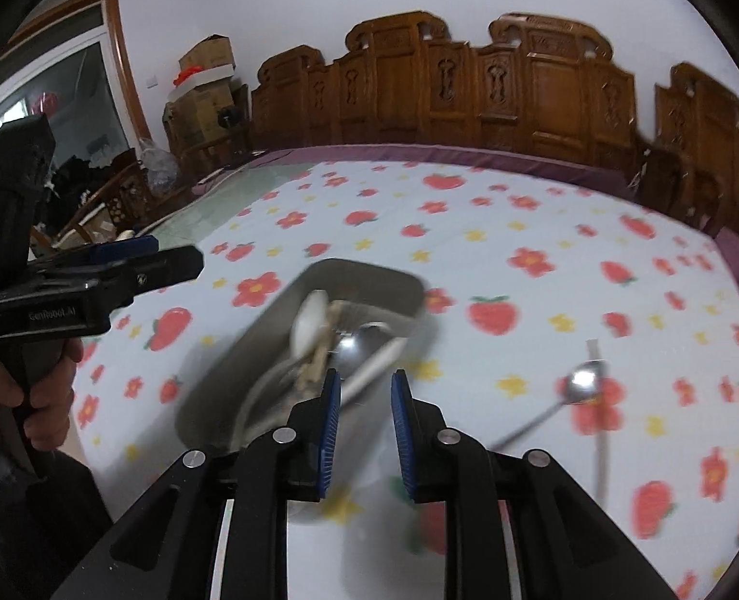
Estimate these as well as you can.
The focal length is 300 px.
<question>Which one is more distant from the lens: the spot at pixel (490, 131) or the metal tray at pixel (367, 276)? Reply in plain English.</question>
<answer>The spot at pixel (490, 131) is farther.</answer>
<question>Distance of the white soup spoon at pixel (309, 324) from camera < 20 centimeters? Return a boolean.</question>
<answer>False</answer>
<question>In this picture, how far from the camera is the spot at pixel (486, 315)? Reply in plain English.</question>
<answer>It's roughly 27.0 centimeters from the lens.</answer>
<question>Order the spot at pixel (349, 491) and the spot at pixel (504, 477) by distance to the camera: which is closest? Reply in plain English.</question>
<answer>The spot at pixel (504, 477) is closer.</answer>
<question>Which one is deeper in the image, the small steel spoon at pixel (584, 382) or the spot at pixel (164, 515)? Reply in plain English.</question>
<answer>The small steel spoon at pixel (584, 382) is further away.</answer>
